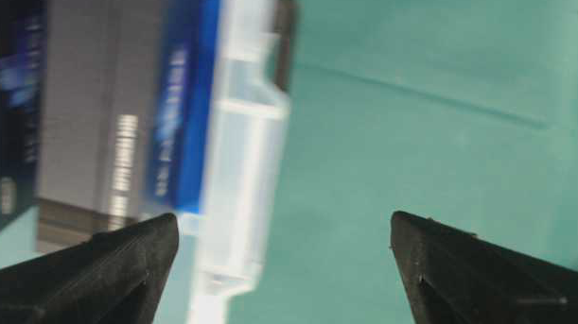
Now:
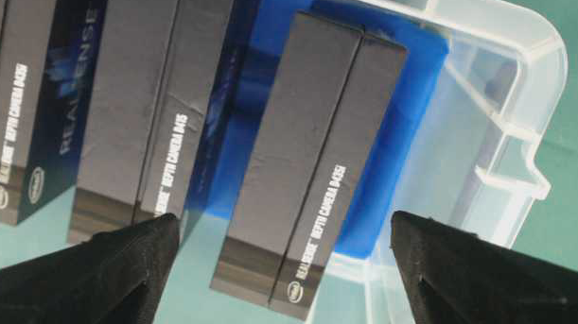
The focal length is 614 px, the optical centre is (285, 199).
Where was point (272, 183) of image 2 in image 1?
[70, 141]
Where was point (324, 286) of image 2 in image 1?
hidden
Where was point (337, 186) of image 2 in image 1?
[131, 136]
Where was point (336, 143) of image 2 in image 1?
[120, 93]
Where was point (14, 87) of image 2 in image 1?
out of view
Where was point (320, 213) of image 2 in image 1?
[119, 165]
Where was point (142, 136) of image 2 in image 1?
out of view
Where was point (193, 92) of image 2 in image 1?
out of view
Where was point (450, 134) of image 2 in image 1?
hidden
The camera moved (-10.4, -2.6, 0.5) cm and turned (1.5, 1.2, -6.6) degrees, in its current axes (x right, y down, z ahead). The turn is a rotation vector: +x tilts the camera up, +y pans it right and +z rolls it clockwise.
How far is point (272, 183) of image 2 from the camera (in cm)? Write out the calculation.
In image 1: (70, 141)
Lens distortion: small
With the camera's turn undone = (70, 141) rotated by (-1.5, -1.2, 6.6) degrees = (63, 132)
Disparity in x = 63 - 272 = -209 px
Pixels from centre = 63 - 285 = -222 px
Depth = (focal length × move right - pixels from centre × move ahead) / disparity = (614 × (-10.4) - (-222) × 0.5) / (-209) = (-6385.6 - (-111)) / (-209) = -6274.6 / (-209) = 30.0 cm
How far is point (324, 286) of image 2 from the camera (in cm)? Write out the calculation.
In image 1: hidden, so can't triangulate
Estimated depth ≈ 37.0 cm
